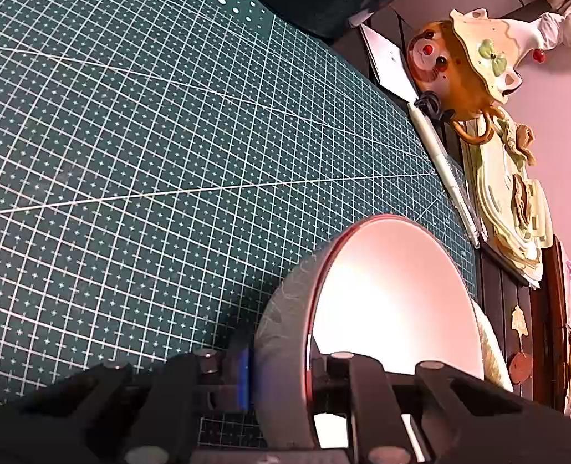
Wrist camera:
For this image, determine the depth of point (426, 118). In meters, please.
0.342
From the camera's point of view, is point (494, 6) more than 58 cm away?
Yes
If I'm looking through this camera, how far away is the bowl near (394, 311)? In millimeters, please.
170
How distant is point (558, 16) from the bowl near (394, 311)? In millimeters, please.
1622
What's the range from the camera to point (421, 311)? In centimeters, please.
17.2
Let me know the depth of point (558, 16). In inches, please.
44.9
